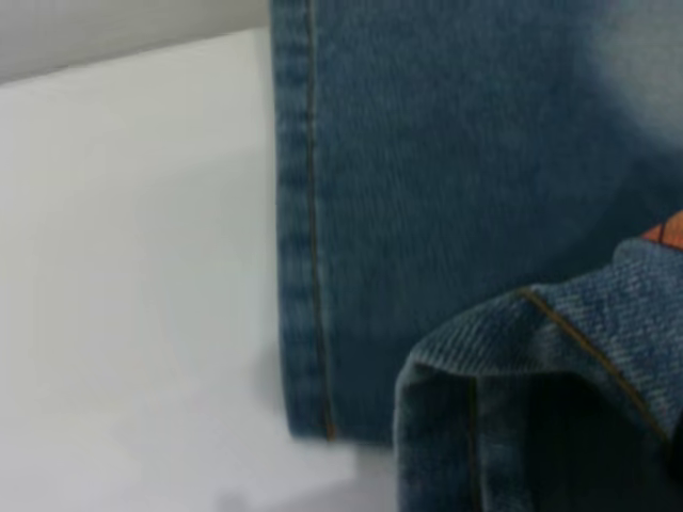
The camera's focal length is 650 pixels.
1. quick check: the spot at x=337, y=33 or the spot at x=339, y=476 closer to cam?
spot at x=339, y=476
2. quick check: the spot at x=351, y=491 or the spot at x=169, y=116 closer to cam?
spot at x=351, y=491
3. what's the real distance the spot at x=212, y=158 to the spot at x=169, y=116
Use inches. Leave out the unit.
1
